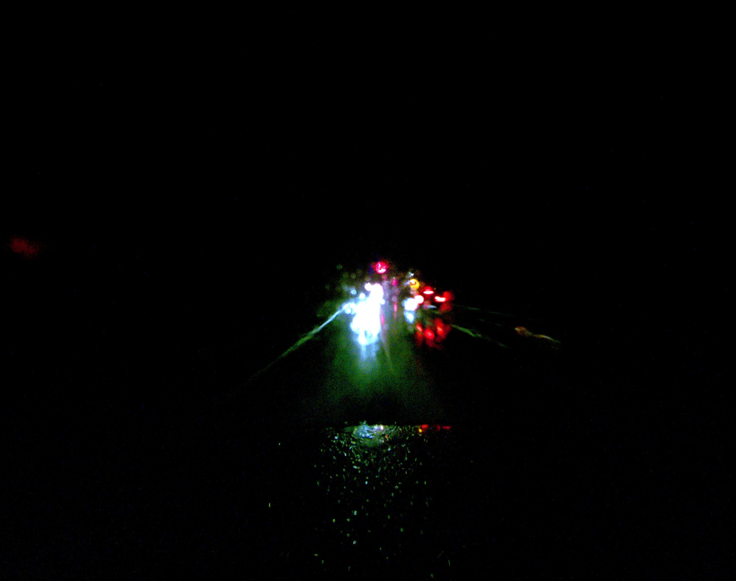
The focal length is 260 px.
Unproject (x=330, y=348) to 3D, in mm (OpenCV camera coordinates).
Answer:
(-1111, 1573, 7329)

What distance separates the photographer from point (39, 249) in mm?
4563

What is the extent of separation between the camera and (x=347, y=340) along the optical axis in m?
8.30

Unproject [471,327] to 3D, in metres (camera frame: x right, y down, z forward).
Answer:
(4.09, 1.38, 10.38)

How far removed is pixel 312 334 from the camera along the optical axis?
30.8ft

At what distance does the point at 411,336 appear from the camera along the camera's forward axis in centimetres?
884

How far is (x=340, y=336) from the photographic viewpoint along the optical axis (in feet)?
30.6

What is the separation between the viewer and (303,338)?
8.57 m

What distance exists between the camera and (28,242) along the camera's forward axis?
4267 millimetres

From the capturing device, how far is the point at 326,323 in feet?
40.2

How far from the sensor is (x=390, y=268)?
69641mm

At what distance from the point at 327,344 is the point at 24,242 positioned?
20.7ft

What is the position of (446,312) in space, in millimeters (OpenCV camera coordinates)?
(4290, 1038, 14315)

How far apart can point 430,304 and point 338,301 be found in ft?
60.3
